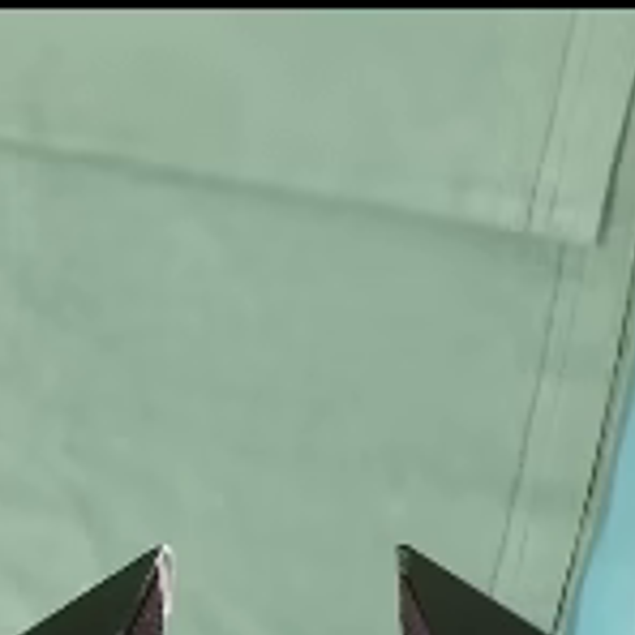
the spot at pixel (x=113, y=242) depth - 34.9 cm
the spot at pixel (x=478, y=169) depth from viewpoint - 33.0 cm
depth at the spot at pixel (x=448, y=45) - 33.1 cm
the spot at pixel (x=233, y=384) distance to camera - 34.3 cm
